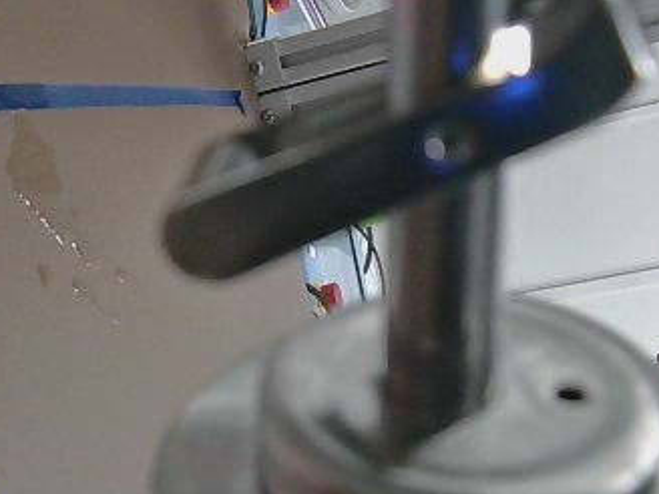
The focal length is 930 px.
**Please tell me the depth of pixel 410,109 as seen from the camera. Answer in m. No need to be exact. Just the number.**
0.11

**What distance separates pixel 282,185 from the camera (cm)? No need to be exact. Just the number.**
11

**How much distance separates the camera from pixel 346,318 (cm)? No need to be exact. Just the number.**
14

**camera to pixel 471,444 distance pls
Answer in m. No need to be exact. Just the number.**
0.12

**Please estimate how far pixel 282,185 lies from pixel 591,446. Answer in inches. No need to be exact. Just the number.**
2

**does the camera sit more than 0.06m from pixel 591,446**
yes

